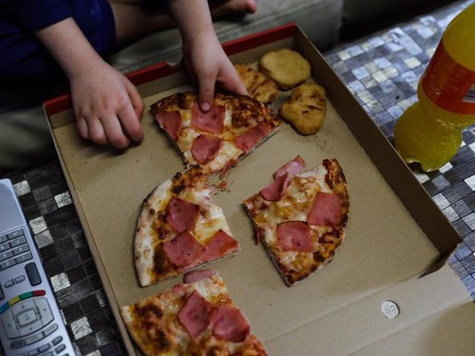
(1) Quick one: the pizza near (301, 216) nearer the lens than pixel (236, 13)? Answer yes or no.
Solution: yes
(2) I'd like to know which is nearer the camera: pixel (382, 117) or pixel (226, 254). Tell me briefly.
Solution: Of pixel (226, 254) and pixel (382, 117), the one nearer the lens is pixel (226, 254).
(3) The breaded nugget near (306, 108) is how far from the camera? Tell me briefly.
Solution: From the viewpoint of this photo, the breaded nugget near (306, 108) is 75.5cm away.
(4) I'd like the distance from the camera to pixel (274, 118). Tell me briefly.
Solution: The depth of pixel (274, 118) is 75.3cm.
